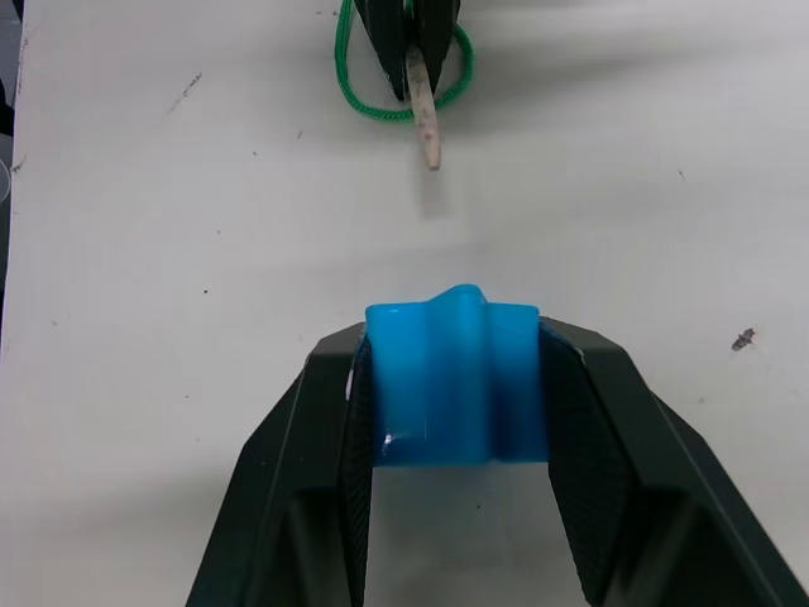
In this image, the depth of the blue block is roughly 8 centimeters.
Width-wise, the blue block comes in at 3 centimeters.
